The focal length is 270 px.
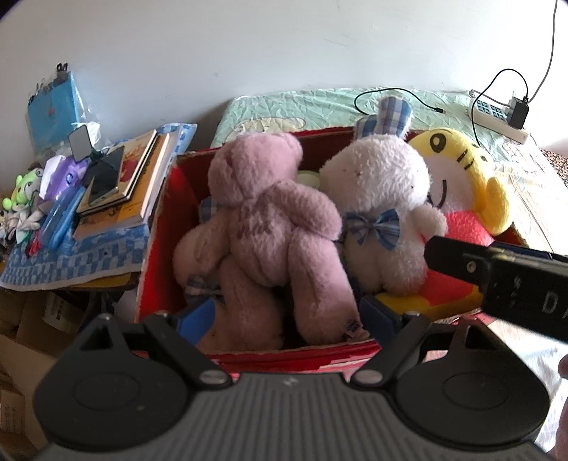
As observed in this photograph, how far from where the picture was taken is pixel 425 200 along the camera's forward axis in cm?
17.4

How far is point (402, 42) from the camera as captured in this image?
1.504ft

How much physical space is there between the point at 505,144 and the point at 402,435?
0.635 m

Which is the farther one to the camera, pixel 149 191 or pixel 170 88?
pixel 170 88

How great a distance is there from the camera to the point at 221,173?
0.160 meters

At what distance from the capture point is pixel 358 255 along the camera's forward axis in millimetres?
191

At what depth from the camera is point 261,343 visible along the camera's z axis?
0.150m

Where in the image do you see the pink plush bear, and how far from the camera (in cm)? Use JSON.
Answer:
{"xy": [262, 227], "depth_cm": 15.8}

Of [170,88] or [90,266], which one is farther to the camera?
[170,88]

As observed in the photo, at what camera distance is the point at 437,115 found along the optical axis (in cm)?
48.0

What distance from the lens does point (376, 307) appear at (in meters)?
0.118

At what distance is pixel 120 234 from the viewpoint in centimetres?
36.3

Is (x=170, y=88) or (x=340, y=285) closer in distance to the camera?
(x=340, y=285)

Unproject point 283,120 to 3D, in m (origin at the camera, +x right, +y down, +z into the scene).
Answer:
(-0.019, -0.230, 0.493)

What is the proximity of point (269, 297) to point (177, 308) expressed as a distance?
0.085m

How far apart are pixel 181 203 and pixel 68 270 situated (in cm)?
32.6

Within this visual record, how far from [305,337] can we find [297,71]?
1.952 ft

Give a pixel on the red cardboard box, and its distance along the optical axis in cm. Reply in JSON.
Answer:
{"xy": [160, 227], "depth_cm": 19.3}

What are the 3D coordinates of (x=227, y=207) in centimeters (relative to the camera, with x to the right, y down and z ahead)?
(-4.4, -1.9, 17.5)
